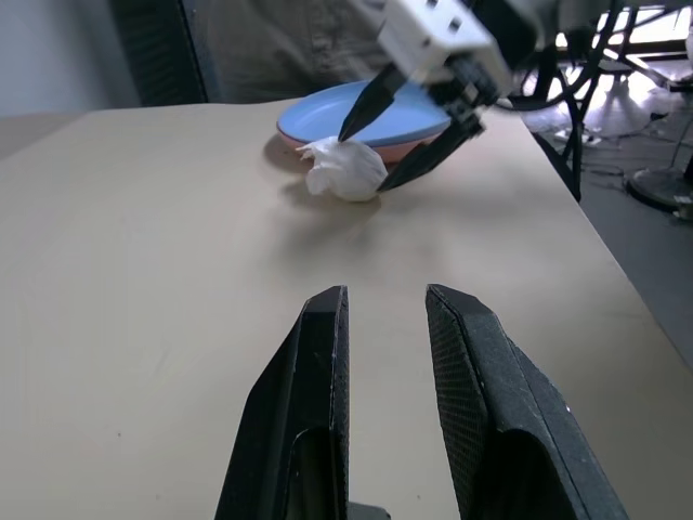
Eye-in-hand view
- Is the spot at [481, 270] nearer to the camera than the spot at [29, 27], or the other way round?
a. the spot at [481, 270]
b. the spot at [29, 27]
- a
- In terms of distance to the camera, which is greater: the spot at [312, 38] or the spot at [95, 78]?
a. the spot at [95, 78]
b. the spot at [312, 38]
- a
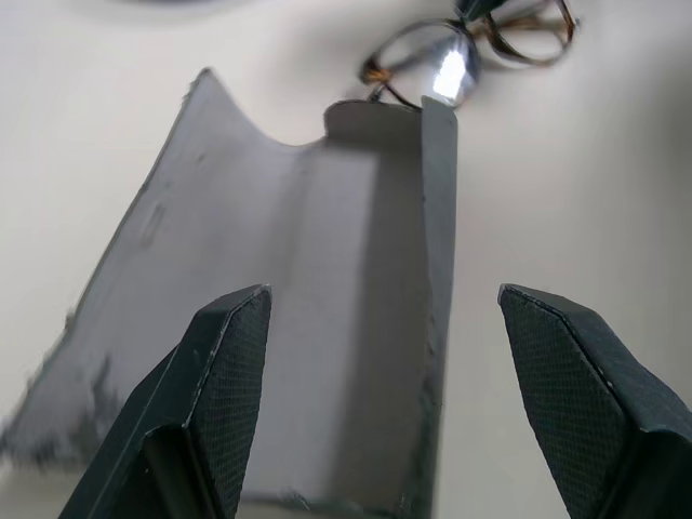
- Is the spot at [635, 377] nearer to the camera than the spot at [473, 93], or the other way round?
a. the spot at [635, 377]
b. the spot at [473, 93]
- a
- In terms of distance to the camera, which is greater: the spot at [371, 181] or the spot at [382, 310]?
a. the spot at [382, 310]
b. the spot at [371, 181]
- b
